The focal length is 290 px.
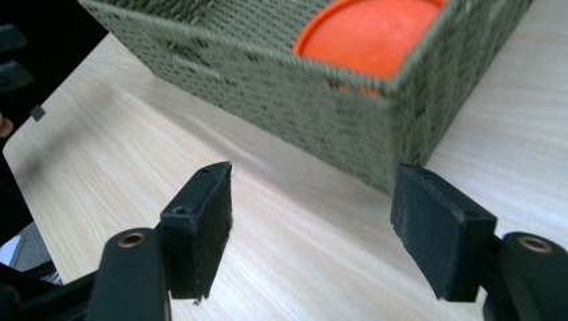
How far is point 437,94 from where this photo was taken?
0.158m

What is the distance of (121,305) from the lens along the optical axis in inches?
1.93

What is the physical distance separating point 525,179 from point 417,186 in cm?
15.2

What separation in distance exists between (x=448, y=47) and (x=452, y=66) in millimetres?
21

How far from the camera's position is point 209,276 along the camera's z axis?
0.078 metres

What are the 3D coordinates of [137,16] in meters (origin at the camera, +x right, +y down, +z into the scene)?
(-0.123, -0.122, 0.244)

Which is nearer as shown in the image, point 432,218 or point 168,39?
point 432,218

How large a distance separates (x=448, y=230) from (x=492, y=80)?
0.207 meters

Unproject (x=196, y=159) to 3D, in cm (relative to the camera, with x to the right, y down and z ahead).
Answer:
(-9.3, -0.1, 31.1)

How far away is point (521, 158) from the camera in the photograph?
0.191m

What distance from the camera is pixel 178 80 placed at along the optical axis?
34.5 cm

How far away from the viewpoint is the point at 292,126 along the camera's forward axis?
223mm

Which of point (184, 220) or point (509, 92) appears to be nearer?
point (184, 220)

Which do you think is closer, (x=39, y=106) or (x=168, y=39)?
(x=168, y=39)

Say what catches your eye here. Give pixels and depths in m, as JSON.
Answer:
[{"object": "disc", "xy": [375, 31], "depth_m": 0.260}]

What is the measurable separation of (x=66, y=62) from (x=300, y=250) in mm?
661

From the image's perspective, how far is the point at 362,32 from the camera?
26.4cm

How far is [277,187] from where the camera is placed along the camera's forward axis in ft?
0.838
